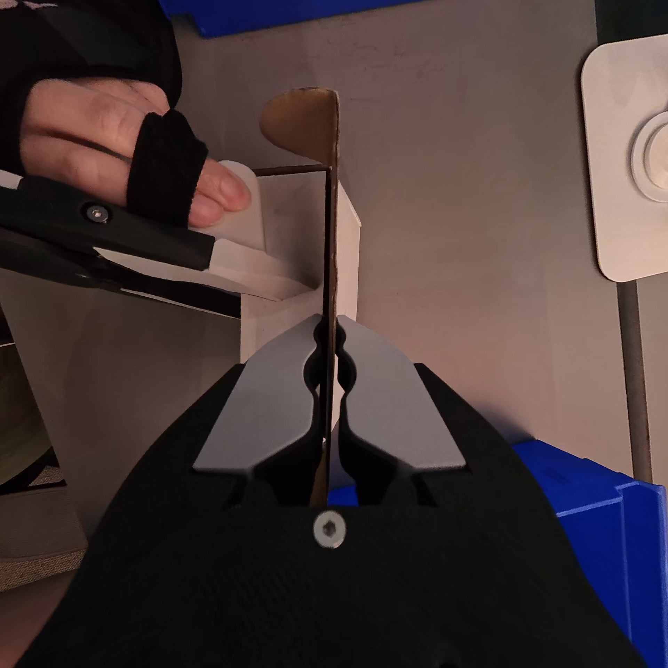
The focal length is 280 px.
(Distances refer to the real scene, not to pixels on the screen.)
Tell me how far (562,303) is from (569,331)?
0.103 feet

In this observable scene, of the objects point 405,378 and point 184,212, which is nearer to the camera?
point 405,378

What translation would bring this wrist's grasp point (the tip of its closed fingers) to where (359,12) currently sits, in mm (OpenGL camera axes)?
(24, 272, -98)

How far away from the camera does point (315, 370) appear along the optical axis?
10.6 cm

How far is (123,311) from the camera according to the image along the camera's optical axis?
247 mm

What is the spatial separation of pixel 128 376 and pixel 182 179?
212 millimetres

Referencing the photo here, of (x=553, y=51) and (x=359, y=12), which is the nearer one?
(x=359, y=12)

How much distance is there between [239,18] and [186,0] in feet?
0.13

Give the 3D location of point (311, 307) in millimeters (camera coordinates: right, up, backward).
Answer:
(-12, 15, -153)

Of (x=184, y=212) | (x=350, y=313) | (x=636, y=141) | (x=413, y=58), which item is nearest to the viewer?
(x=184, y=212)

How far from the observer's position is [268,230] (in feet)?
0.50

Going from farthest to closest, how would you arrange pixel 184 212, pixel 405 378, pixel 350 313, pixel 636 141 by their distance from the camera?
pixel 636 141, pixel 350 313, pixel 184 212, pixel 405 378

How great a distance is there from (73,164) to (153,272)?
0.05 m

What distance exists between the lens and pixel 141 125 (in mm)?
112

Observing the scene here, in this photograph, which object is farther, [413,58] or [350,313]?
[413,58]

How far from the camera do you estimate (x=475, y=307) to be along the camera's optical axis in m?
0.28

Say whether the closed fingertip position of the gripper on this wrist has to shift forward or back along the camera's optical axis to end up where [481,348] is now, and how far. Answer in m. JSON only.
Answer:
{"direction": "forward", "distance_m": 0.145}

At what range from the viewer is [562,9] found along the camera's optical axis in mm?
262

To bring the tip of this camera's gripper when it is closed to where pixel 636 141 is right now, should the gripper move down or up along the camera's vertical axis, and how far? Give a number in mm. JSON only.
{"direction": "up", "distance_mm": 182}

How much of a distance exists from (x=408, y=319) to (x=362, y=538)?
0.801 feet

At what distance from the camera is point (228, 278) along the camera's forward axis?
0.12 metres

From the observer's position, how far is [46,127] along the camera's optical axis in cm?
11.0

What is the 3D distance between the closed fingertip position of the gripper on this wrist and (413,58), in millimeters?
273

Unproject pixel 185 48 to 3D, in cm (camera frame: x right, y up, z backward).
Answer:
(-12.3, 23.6, -23.2)

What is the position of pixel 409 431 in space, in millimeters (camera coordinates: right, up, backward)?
(20, -25, -72)

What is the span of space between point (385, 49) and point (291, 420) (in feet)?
1.08

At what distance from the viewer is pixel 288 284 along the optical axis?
5.46 inches
